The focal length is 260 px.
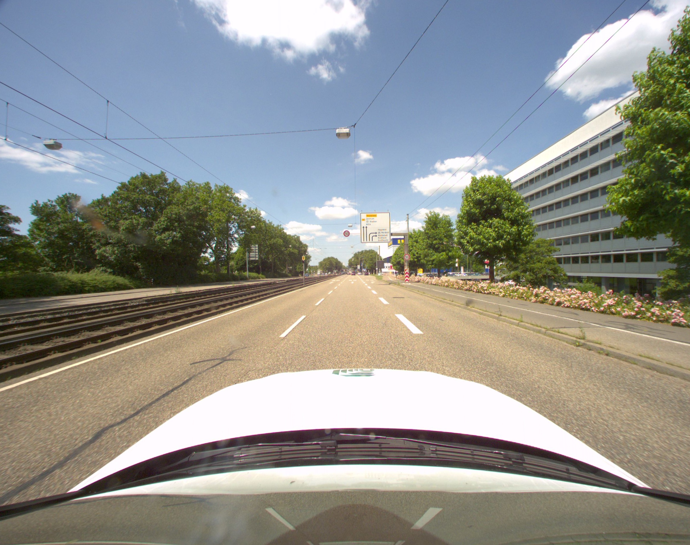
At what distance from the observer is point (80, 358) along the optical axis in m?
4.72

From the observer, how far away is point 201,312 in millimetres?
10604

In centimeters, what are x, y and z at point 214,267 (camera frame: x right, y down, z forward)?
(-2344, -61, 4489)

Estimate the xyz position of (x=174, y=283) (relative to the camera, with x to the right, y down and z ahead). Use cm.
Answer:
(-2225, 159, 3276)

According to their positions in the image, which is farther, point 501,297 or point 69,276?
point 69,276

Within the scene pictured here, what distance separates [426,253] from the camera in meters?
27.8

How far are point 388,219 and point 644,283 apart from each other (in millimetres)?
38359

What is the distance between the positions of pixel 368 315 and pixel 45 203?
35.1 m

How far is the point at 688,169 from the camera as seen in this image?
19.1ft

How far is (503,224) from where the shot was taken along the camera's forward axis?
15.9 metres

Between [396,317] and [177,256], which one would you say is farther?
[177,256]

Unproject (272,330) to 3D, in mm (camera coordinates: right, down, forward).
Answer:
(-2125, 1607, 7115)

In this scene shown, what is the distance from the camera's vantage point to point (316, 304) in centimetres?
1240

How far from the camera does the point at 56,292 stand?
19.2 meters

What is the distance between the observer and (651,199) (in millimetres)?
6834

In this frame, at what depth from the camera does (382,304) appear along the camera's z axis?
40.1 ft

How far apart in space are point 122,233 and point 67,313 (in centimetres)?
1924

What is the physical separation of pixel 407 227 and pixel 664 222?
39.7 metres

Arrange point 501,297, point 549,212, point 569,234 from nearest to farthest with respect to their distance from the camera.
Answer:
point 501,297, point 569,234, point 549,212

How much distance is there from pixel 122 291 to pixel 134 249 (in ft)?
15.1

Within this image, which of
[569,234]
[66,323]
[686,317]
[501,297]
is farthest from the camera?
[569,234]

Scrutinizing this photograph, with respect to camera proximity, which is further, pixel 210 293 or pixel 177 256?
pixel 177 256

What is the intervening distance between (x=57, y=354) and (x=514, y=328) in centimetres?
1071
